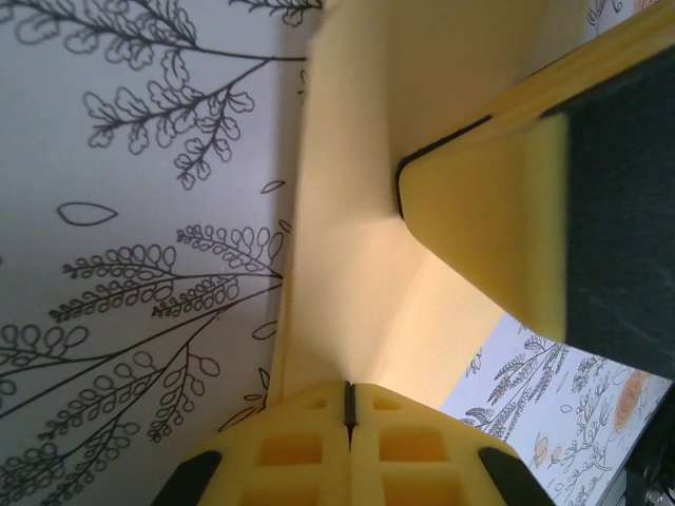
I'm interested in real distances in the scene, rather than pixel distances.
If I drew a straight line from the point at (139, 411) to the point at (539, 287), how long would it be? About 67 millimetres
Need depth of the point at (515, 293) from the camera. About 66 millimetres
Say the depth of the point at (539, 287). About 62 millimetres
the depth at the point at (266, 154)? About 72 millimetres
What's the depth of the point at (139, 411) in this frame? About 68 millimetres
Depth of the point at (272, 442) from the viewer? About 71 millimetres
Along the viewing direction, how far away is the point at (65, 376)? About 60 millimetres
